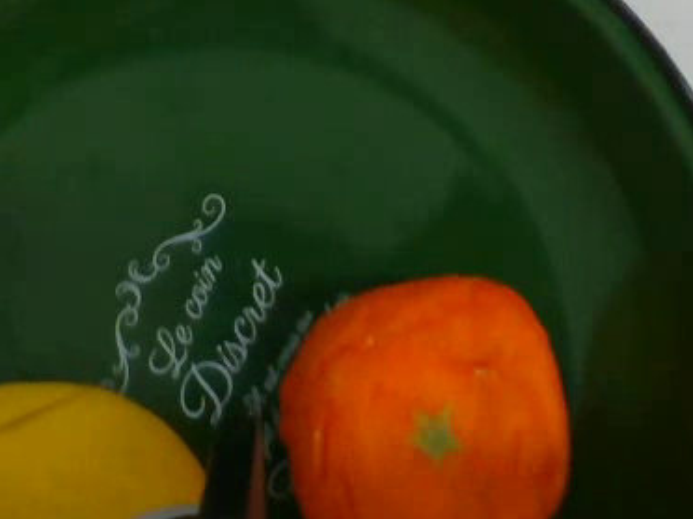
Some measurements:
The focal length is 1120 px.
How distant is pixel (312,112) from pixel (293,300)? [cm]

4.4

What's the range from the camera to pixel (399,28)? [cm]

25.9

So how far away from us is pixel (293,300) in this picture? [cm]

25.6

What distance is there between pixel (399,28) and pixel (561,259)? [cm]

6.4

